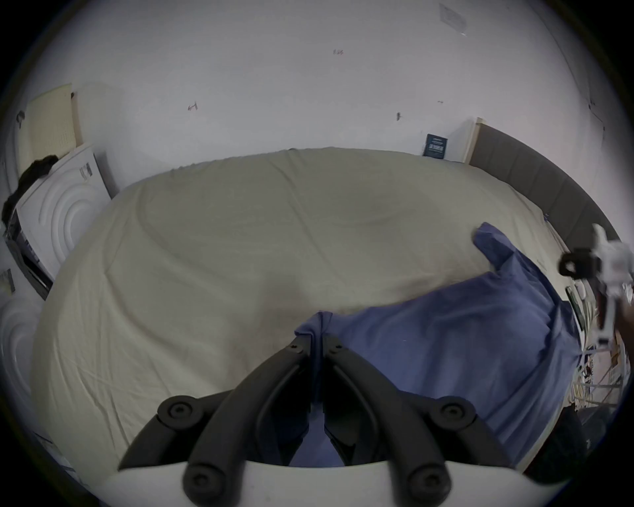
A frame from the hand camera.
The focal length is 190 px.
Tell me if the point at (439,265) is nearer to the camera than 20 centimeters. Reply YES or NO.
NO
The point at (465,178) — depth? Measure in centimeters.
The estimated depth of the point at (465,178) from the camera is 61.6 centimeters.
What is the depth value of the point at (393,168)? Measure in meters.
Seen from the camera, the point at (393,168) lies at a depth of 0.590 meters.
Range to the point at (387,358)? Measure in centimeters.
The point at (387,358) has a depth from the camera of 16.9 centimeters.
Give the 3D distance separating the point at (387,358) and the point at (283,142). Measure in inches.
The point at (283,142) lies at a distance from the point at (387,358) of about 35.0 inches.
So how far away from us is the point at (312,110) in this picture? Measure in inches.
Looking through the camera, the point at (312,110) is about 26.5 inches away.
